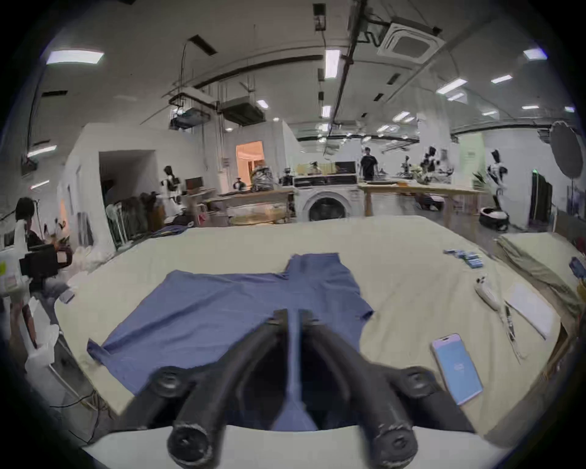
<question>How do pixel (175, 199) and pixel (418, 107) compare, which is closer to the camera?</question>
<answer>pixel (175, 199)</answer>
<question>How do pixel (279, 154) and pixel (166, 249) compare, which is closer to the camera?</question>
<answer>pixel (166, 249)</answer>
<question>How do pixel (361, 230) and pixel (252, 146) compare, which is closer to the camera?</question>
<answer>pixel (361, 230)</answer>
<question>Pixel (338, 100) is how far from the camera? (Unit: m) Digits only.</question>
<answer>4.97</answer>
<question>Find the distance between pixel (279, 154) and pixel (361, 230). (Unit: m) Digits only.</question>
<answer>5.98</answer>
